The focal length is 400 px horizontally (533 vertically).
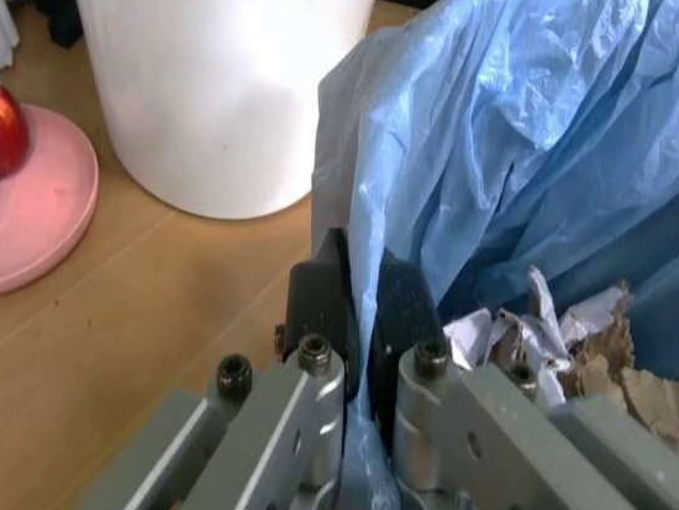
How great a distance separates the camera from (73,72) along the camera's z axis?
556mm

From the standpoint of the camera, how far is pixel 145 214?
48.3cm

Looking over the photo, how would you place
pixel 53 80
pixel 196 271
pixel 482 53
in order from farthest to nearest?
pixel 53 80 > pixel 196 271 > pixel 482 53

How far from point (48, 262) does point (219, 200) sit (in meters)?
0.187

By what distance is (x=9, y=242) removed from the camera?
16.13 inches

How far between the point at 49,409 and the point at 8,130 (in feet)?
0.781

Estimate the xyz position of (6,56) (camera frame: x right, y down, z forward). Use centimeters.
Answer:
(-45.6, -20.5, 51.8)

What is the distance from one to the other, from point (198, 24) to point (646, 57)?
321 millimetres

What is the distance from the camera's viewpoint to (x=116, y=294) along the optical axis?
426 mm

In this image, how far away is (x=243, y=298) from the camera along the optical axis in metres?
0.465

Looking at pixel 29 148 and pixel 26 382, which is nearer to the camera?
pixel 26 382

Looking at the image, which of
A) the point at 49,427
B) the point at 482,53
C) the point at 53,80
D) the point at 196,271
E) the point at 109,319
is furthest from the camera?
the point at 53,80

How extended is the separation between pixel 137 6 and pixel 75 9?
0.338 m

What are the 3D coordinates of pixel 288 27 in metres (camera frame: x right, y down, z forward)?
(-0.047, -0.156, 0.363)

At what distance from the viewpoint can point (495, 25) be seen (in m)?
0.148

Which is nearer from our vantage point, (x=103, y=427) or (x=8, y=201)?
(x=103, y=427)

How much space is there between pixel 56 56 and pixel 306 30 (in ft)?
1.431

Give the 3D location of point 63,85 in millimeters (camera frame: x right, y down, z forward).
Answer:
(-391, -180, 541)

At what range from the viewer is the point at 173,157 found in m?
0.445

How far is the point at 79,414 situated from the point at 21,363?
7.2 cm

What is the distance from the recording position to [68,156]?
1.530ft

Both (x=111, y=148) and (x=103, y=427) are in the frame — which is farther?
(x=111, y=148)

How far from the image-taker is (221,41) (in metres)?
0.356
